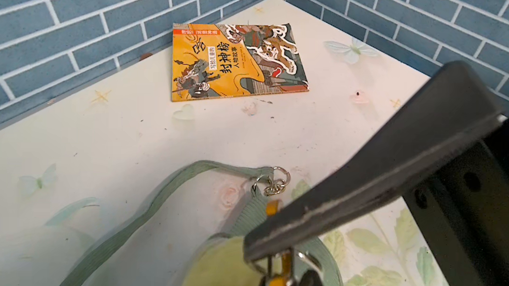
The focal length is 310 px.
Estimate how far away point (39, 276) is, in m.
0.313
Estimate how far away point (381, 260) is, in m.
0.361
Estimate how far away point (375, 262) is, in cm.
35.9
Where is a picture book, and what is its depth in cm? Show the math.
Location: (230, 60)
Endpoints: (173, 62), (300, 62)
Size in pixels = 300 - 173 = 127 px
Real size ≈ 22.2 cm
Depth = focal length × real size / size in pixels = 310 × 22.2 / 127 = 54.2 cm
